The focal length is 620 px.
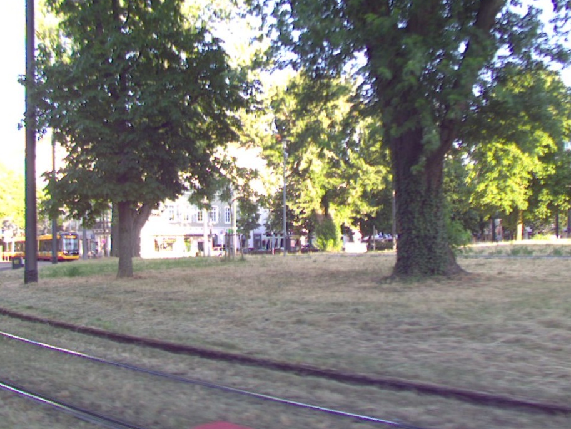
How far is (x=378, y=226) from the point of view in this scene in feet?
255

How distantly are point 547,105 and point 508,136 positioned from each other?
197 centimetres

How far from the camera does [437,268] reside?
13719 mm

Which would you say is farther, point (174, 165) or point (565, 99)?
point (174, 165)

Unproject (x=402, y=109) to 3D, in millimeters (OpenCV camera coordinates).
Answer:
(2387, -2095, 13192)

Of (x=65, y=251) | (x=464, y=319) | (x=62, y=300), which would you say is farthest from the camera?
(x=65, y=251)

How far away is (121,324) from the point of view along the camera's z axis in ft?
32.0

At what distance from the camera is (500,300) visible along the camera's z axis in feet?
33.3

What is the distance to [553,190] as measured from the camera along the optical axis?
165 feet

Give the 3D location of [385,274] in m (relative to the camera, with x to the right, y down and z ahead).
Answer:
(2.66, 1.58, 16.93)

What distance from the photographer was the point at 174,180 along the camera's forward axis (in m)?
19.8

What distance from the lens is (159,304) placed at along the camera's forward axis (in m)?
11.8

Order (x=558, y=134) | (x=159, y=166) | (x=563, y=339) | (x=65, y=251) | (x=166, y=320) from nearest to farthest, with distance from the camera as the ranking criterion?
(x=563, y=339)
(x=166, y=320)
(x=558, y=134)
(x=159, y=166)
(x=65, y=251)

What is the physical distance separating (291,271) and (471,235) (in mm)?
6089

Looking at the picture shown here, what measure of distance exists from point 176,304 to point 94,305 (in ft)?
6.36

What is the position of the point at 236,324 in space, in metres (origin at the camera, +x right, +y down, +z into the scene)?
(-0.72, 1.56, 9.02)

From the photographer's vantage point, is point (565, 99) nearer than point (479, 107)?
Yes

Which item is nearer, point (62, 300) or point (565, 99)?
point (565, 99)

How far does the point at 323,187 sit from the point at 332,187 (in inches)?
126

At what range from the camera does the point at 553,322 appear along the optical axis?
763cm

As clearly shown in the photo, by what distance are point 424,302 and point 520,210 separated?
45234mm

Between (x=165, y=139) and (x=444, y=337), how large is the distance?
15076 millimetres

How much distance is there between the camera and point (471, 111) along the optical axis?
11.9 m
